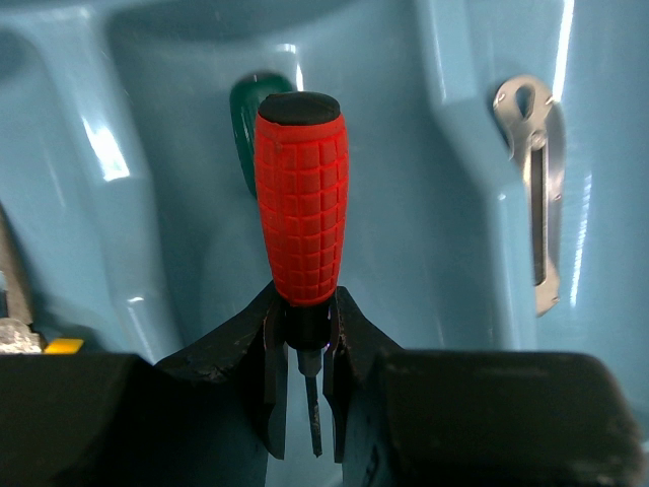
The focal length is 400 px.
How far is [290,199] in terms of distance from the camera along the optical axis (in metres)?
0.090

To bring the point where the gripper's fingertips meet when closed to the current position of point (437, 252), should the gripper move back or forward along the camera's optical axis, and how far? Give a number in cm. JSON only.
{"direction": "forward", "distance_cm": 2.7}

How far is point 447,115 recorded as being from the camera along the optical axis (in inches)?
5.64

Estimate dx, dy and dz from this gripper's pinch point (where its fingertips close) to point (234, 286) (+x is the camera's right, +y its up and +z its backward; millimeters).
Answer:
(-34, -1, -29)

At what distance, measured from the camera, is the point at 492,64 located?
0.183m

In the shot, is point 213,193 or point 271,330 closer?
point 271,330

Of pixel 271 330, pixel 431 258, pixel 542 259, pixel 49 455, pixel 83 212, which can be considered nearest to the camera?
pixel 49 455

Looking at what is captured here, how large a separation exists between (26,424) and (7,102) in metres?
0.163

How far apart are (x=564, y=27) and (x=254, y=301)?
0.192 meters

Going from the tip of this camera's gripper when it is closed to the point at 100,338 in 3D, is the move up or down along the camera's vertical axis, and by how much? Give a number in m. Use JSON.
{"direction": "down", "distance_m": 0.024}

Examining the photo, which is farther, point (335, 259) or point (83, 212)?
point (83, 212)

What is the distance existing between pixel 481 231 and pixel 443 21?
7.4 cm

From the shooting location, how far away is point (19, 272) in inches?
6.33

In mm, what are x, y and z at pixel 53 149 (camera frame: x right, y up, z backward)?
(-105, 38, -152)

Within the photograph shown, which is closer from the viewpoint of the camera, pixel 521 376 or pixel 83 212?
pixel 521 376

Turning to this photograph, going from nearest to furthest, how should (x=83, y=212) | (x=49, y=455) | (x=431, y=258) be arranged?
(x=49, y=455) < (x=83, y=212) < (x=431, y=258)

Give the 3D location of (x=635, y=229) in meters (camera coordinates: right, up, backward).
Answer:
(0.171, 0.010, -0.217)

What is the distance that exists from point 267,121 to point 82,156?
70 mm

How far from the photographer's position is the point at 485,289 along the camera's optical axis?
15.2cm

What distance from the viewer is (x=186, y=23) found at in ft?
0.437

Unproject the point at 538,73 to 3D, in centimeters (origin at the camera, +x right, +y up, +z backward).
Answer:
(10.3, 8.3, -18.9)

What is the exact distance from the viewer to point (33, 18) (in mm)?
106

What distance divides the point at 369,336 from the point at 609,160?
19.3cm

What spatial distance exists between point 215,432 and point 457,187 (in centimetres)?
12.2

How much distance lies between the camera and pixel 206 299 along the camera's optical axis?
0.565ft

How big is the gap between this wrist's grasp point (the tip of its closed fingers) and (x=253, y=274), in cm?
4.1

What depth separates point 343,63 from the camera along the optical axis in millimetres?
166
